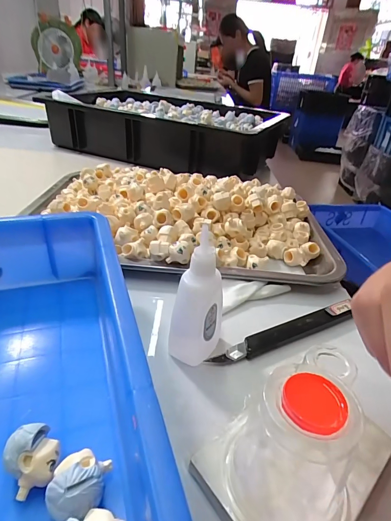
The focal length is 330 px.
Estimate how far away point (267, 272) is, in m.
0.36
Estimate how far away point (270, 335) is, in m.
0.25
